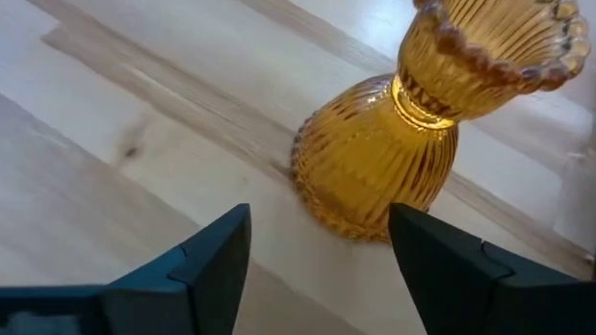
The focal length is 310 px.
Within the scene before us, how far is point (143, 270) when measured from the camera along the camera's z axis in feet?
0.207

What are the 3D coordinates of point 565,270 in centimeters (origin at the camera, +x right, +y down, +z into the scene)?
(12.2, 4.7, 14.1)

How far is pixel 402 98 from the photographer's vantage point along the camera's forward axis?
0.097m

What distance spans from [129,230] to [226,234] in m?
0.065

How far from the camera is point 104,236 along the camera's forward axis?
0.397 feet

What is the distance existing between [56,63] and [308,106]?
12.0 centimetres

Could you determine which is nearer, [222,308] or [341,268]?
[222,308]

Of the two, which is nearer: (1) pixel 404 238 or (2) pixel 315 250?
(1) pixel 404 238

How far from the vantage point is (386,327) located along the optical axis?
12.1 centimetres

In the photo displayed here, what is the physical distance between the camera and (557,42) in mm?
79

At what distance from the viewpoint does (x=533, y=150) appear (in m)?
0.159

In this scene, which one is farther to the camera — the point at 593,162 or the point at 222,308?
the point at 593,162

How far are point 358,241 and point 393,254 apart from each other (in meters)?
0.016

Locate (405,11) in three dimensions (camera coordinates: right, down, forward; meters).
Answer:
(0.064, -0.093, 0.185)

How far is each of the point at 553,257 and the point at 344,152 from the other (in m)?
0.113

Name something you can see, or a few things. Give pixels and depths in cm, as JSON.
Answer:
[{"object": "squat candle stick holder", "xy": [422, 120], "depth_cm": 9.8}]

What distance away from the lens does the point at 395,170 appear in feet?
0.364

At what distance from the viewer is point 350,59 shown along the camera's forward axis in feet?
0.543
